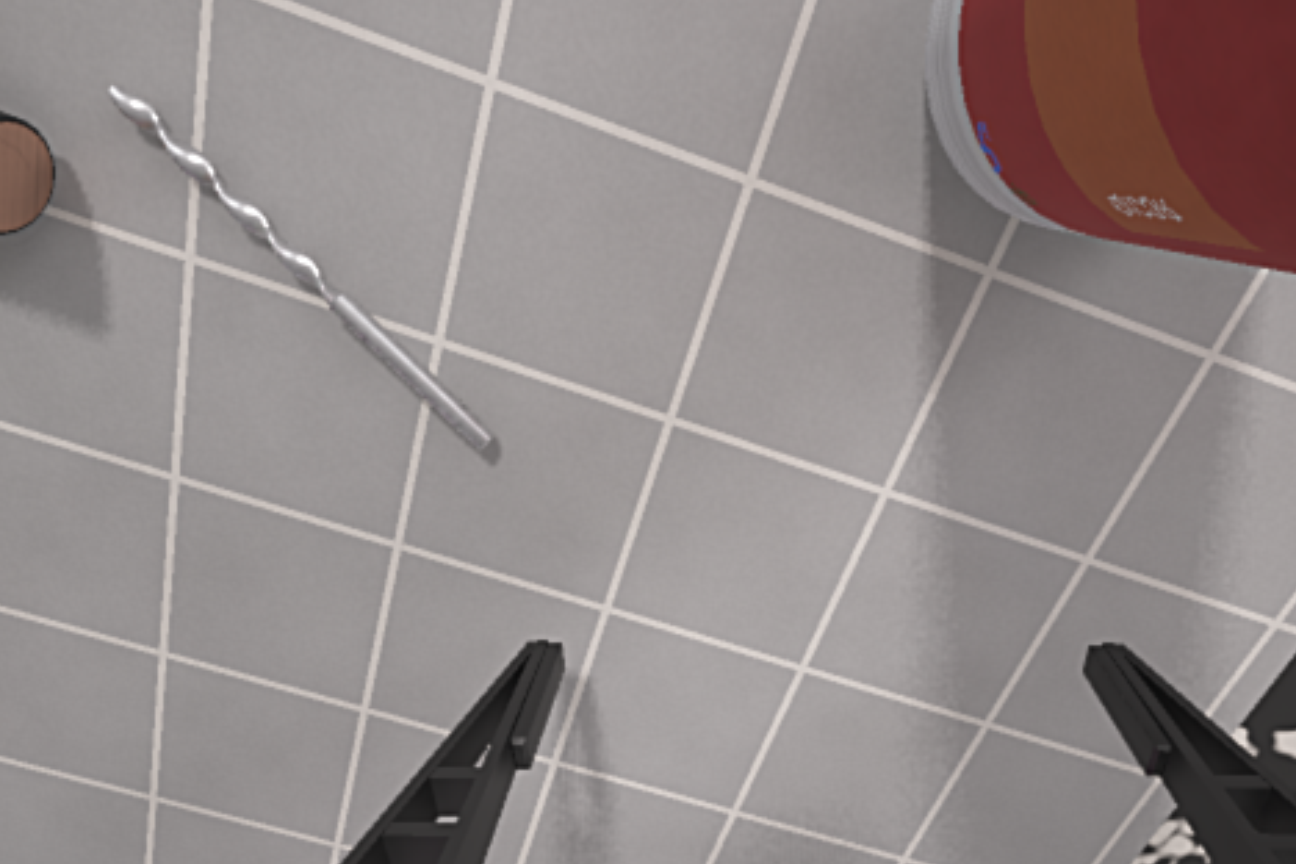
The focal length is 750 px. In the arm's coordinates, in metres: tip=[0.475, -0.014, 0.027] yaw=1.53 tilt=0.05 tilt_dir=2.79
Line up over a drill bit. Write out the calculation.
Drill bit: pixel (308, 272)
Where the gripper would land: (814, 614)
Error right in the image ~ -0.067 m
Error up in the image ~ 0.054 m
Image right, in the arm's axes = (cos(yaw), sin(yaw)) = (cos(1.53), sin(1.53)) = (0.041, 0.999)
Image up, in the arm's axes = (-sin(yaw), cos(yaw)) = (-0.999, 0.041)
Move = error right * image right + error up * image up = -0.067 * (0.041, 0.999) + 0.054 * (-0.999, 0.041) = (-0.057, -0.065) m
Goal = tip + move = (0.475, -0.014) + (-0.057, -0.065) = (0.418, -0.079) m
Length of the move = sqrt((-0.057)**2 + (-0.065)**2) = 0.086 m
Already lined up (within 0.02 m)? 0.086 >= 0.02, so no
